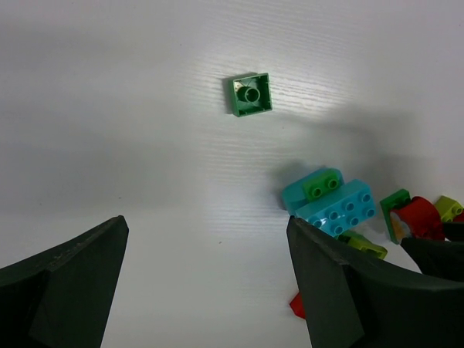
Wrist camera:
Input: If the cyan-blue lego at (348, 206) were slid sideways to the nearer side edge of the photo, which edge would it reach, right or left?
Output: right
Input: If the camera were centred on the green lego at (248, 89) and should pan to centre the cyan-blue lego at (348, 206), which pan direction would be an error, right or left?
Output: left
